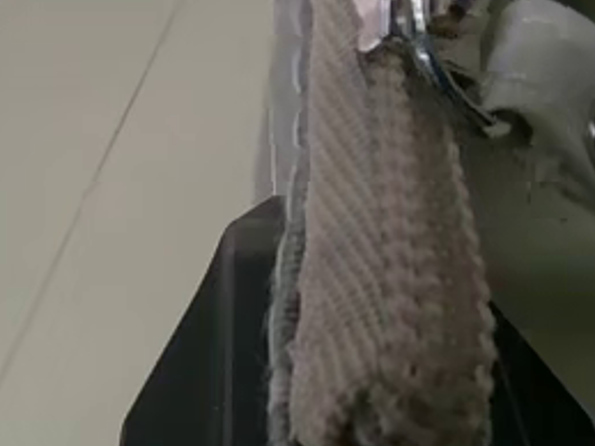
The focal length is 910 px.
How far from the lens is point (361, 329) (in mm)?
59

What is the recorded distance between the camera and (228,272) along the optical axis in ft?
0.24

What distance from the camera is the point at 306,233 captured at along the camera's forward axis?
6.5 cm

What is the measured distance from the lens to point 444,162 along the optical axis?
64 millimetres

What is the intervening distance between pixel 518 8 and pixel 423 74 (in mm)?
13

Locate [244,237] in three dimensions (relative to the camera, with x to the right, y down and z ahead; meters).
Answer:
(-0.005, 0.001, 0.078)

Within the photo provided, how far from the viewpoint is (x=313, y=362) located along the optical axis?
6.0 cm

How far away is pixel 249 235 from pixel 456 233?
0.02 metres

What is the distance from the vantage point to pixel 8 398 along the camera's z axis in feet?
0.94

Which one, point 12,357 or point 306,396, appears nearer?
point 306,396

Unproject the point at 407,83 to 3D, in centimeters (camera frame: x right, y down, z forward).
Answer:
(0.8, -1.0, 6.5)

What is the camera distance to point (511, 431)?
0.218 feet

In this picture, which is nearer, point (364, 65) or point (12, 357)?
point (364, 65)

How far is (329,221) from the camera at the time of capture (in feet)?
0.21

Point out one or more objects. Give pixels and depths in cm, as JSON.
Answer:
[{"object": "grid pouch", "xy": [387, 281], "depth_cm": 6.0}]

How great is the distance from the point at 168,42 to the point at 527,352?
266mm
